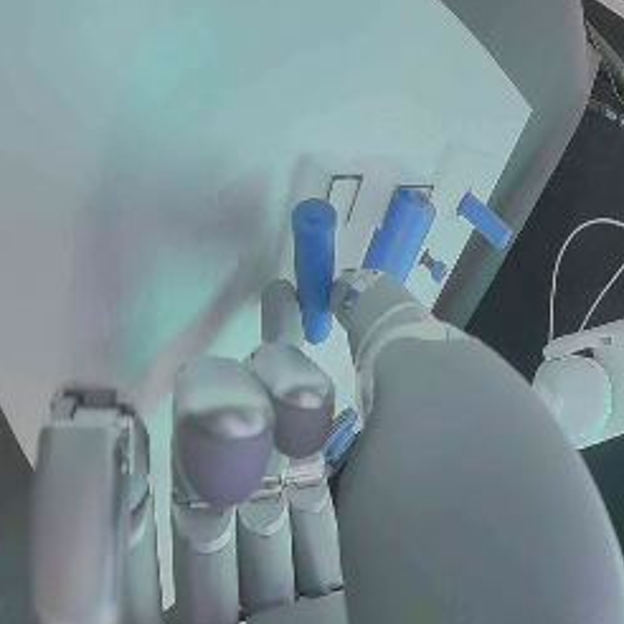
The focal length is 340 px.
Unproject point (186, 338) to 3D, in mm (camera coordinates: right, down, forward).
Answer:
(-48, 7, 127)

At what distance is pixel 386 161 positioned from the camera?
0.160 m

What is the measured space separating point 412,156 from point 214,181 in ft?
0.374

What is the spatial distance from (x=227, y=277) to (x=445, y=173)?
0.159 metres

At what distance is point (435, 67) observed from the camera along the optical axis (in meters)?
0.146

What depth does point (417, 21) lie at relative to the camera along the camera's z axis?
121mm

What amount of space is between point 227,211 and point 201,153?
0.021 meters

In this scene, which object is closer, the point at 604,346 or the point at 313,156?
the point at 313,156

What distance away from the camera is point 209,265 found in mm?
117

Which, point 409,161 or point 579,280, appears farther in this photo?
point 579,280

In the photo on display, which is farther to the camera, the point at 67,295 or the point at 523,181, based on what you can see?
the point at 523,181

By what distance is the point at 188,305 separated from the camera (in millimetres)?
120

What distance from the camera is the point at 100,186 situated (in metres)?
0.076

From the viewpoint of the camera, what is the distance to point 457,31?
0.467ft

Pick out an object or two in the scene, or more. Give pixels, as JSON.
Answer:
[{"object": "small blue peg", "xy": [310, 265]}]

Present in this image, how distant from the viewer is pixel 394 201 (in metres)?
0.153

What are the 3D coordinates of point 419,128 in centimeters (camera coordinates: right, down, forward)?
(5.3, -7.7, 16.4)

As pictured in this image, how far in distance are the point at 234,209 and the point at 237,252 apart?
15 millimetres
